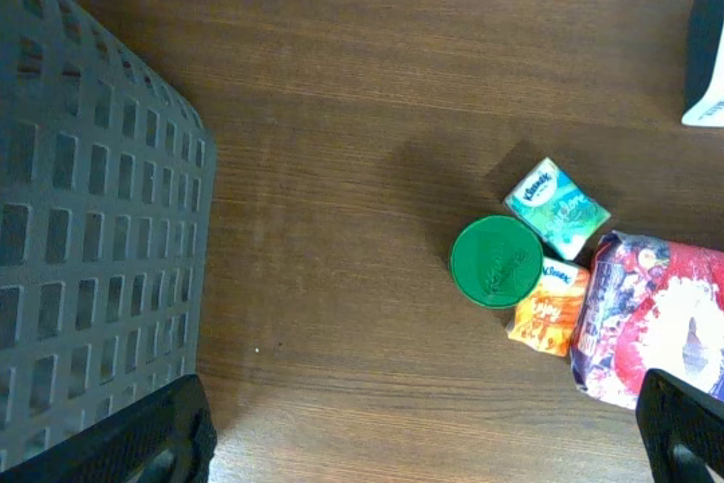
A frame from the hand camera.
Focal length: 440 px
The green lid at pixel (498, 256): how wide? about 0.065 m
